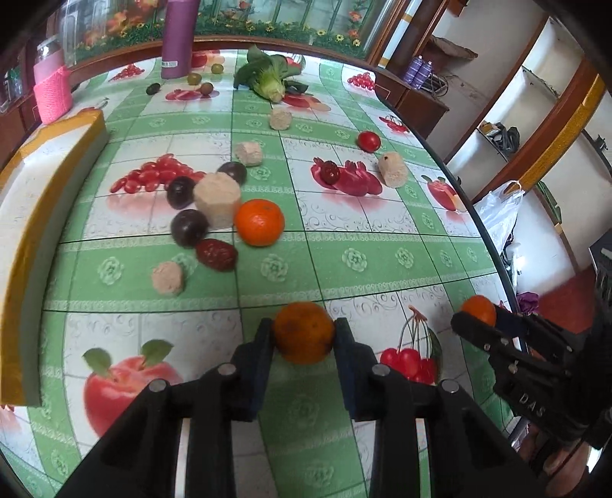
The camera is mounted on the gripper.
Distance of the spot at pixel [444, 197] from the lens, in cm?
Approximately 30.1 centimetres

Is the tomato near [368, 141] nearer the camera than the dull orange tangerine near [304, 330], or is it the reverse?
The dull orange tangerine

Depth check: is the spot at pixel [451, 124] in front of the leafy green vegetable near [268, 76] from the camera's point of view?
Nope

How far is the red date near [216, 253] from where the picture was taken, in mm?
Approximately 141 millimetres

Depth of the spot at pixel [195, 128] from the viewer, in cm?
Approximately 22.0 centimetres

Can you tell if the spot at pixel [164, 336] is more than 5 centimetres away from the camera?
Yep

